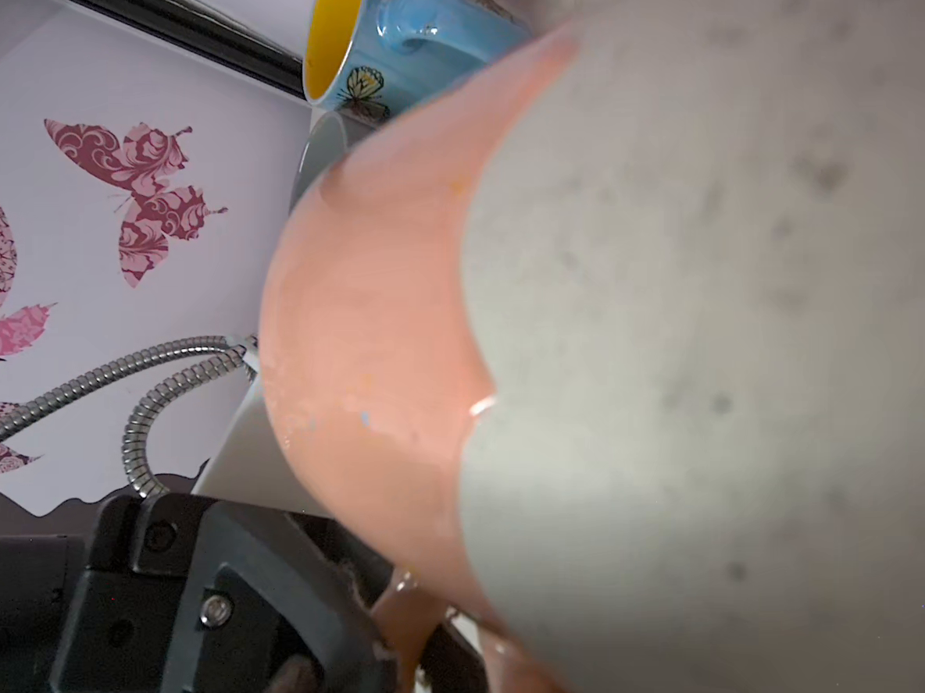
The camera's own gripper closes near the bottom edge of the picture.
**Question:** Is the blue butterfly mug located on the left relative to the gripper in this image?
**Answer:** Yes.

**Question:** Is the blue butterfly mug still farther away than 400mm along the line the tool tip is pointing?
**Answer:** No.

